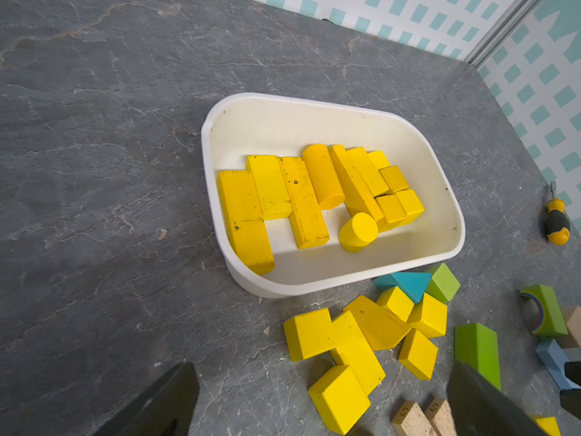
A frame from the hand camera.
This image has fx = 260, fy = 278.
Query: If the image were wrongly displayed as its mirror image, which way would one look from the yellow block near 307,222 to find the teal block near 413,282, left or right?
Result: left
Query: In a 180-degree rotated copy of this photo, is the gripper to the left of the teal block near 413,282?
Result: no
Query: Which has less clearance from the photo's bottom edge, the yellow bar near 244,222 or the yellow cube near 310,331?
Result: the yellow cube
